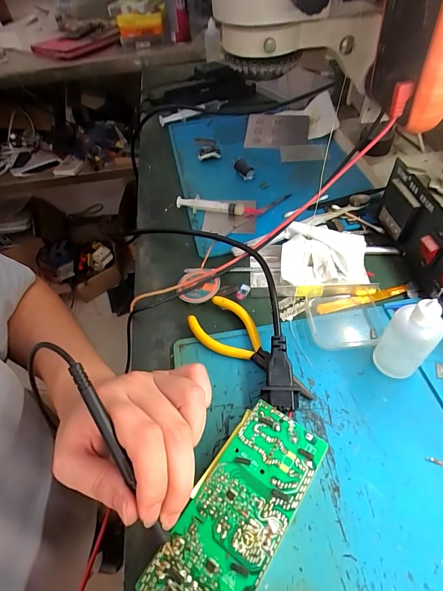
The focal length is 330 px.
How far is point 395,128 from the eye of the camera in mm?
445

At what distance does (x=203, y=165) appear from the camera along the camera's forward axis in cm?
51.6

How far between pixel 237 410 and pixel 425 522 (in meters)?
0.143

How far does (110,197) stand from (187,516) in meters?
1.486

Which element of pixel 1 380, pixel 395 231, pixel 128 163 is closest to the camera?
pixel 1 380

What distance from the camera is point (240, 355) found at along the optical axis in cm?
29.8

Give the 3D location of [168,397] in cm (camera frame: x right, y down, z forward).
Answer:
(-3.4, 6.5, 21.0)

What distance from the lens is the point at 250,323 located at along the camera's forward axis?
31.3cm

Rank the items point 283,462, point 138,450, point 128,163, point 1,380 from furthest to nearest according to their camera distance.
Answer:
1. point 128,163
2. point 1,380
3. point 283,462
4. point 138,450

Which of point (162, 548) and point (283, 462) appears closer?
point (162, 548)

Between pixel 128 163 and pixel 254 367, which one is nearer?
pixel 254 367

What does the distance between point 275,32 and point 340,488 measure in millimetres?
410

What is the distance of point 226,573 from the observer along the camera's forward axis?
19.0cm

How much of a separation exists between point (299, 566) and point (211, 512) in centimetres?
6.5

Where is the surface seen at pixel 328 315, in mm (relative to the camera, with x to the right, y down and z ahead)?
(105, 20, 324)

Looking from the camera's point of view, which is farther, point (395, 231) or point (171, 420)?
point (395, 231)

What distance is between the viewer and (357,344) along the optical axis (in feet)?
0.989

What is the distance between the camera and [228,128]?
57.9 cm

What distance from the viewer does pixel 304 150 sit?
0.506 metres

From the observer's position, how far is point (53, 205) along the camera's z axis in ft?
5.210

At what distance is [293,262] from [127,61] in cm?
76.5

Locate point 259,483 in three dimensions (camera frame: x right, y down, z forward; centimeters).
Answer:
(2.5, 12.3, 21.8)

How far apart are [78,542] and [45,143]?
1.113 m
